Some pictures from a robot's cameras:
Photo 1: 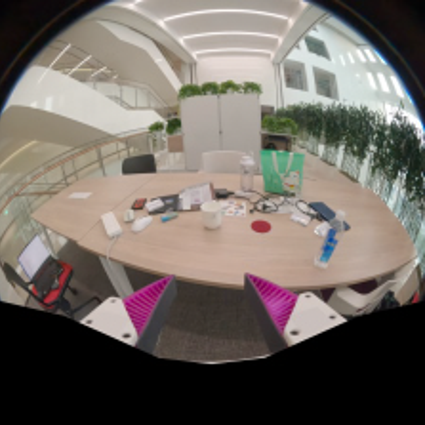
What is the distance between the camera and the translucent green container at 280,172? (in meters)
approximately 0.90 metres
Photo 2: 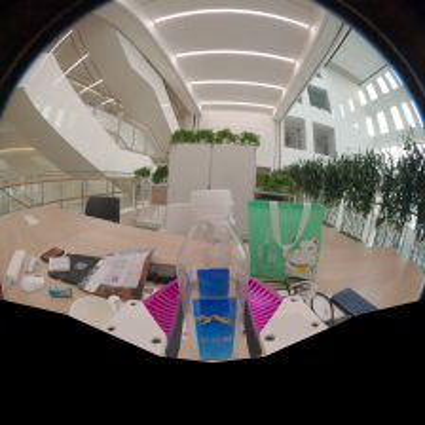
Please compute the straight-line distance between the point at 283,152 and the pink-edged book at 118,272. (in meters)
approximately 6.94 metres
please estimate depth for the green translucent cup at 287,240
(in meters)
approximately 0.46 metres
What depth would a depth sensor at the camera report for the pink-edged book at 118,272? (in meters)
approximately 0.41 metres
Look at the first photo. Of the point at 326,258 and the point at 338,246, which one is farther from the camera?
the point at 338,246
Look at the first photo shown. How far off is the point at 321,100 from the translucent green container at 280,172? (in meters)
approximately 6.28 metres
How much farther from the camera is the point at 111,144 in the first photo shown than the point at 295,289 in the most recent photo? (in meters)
3.24 metres
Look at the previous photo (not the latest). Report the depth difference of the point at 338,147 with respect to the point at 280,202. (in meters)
approximately 1.84 metres
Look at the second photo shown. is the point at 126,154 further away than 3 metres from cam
yes
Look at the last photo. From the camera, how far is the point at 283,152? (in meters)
approximately 6.03 metres
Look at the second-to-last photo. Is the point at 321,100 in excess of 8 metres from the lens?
no
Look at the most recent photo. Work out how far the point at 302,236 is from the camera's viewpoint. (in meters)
approximately 0.44 metres
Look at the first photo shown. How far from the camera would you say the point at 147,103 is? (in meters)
approximately 4.75 metres
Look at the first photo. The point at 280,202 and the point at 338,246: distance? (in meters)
approximately 0.41 metres
